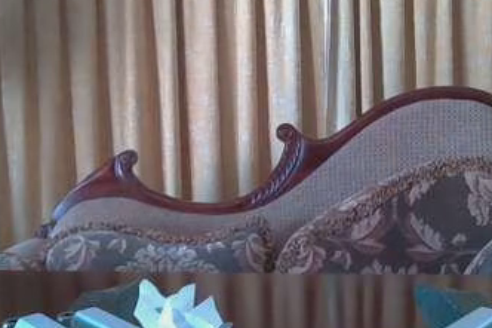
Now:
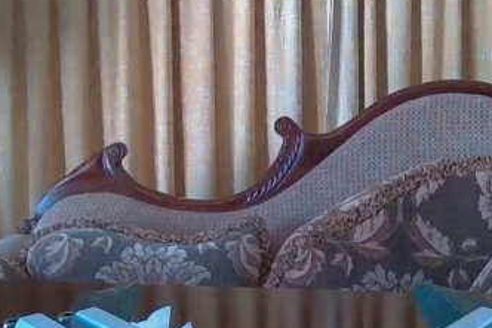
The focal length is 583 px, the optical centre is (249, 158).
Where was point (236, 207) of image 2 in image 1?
[241, 208]
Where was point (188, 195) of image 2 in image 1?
[196, 198]
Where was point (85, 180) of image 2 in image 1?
[98, 185]
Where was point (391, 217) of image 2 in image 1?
[387, 215]
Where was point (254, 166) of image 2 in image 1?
[257, 170]
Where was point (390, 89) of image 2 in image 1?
[385, 96]
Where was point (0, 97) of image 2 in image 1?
[14, 108]
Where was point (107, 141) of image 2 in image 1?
[117, 149]
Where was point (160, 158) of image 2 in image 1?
[168, 163]
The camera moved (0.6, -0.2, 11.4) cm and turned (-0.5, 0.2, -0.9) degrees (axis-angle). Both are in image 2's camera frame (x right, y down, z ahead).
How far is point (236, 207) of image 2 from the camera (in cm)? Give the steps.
Match in image 1: (241, 208)
Lens distortion: small
With the camera's turn undone = (241, 208) rotated by (0.5, -0.2, 0.9) degrees = (238, 203)
Parallax in y = 203 - 207 = -4 px, too small to triangulate
Estimated depth: about 185.2 cm
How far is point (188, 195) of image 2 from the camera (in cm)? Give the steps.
Match in image 1: (196, 198)
Lens distortion: small
With the camera's turn undone = (196, 198) rotated by (0.5, -0.2, 0.9) degrees = (193, 192)
Parallax in x = 193 - 188 = 5 px, too small to triangulate
Estimated depth: about 245.1 cm
